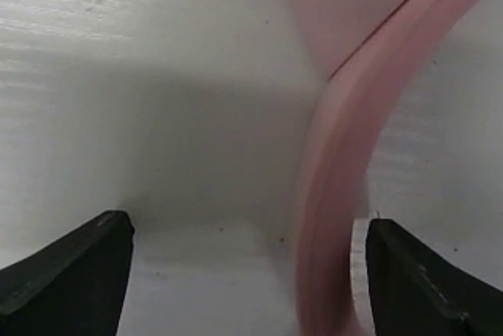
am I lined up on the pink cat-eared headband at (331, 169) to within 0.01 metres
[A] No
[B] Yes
A
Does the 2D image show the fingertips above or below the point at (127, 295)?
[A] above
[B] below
A
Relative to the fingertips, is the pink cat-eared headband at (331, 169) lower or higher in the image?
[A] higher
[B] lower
A
